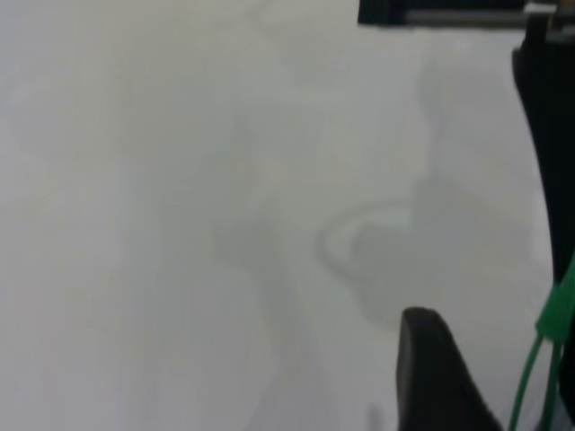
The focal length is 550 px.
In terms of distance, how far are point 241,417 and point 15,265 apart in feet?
0.68

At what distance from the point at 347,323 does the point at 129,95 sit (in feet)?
0.86

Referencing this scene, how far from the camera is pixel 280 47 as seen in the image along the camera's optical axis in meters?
0.45

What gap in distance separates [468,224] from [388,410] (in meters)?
0.13

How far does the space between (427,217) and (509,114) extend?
0.10 meters

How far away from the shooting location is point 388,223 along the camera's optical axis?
0.37m

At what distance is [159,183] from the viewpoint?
41.5 centimetres

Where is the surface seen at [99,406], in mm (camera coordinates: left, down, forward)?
(123, 117, 352)

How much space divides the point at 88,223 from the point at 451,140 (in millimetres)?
270

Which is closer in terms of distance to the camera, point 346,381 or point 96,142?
point 346,381

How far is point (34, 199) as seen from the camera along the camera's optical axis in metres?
0.43

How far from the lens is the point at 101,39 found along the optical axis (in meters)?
0.49

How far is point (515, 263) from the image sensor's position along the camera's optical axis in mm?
344

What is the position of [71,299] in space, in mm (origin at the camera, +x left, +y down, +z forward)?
(155, 54, 387)

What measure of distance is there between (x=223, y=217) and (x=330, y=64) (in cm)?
15.0

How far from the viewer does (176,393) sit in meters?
0.35

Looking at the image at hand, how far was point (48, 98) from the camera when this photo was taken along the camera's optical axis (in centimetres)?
47.2

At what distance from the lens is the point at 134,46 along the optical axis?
479 millimetres

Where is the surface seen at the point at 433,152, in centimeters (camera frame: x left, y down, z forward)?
(-9.7, -4.9, 38.4)
